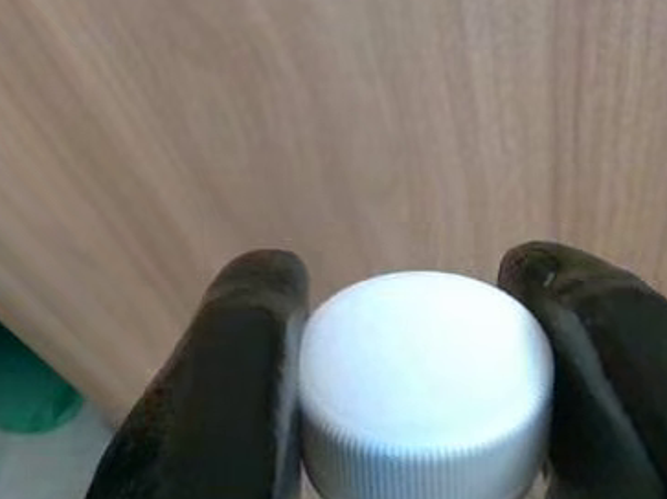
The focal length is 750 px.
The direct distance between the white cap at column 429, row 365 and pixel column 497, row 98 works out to 6.8 inches.
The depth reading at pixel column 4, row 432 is 40.2 inches.
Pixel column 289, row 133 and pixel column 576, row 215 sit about 4.4 inches from each other.
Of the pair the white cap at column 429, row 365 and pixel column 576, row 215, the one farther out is pixel column 576, row 215.
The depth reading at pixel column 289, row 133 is 11.3 inches.
